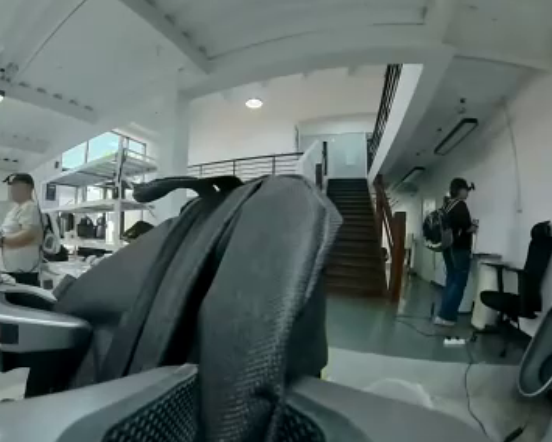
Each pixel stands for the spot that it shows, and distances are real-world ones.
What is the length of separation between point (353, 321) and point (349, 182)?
5308 millimetres

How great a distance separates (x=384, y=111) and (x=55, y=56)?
519.4cm

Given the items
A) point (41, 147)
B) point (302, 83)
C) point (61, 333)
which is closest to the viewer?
point (61, 333)

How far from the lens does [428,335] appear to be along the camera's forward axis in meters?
2.062

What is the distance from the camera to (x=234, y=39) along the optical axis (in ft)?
5.995

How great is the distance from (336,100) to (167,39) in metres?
6.669

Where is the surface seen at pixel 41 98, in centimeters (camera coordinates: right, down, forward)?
(-264.7, -159.7, 177.5)

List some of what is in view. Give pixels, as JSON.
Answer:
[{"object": "wider mesh-padded shoulder strap", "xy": [240, 363]}]

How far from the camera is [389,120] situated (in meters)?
3.525

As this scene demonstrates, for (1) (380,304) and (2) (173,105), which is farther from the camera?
(1) (380,304)

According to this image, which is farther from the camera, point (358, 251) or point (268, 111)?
point (268, 111)

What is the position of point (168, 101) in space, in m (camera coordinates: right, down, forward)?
(-1.047, -1.268, 2.146)

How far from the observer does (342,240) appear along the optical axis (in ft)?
15.593

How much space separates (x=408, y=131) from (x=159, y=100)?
10.230 feet

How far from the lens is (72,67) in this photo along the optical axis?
1612 millimetres

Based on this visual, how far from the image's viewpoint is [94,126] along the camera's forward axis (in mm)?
2619

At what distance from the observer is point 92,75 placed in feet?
6.036

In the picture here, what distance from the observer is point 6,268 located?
1.111 m
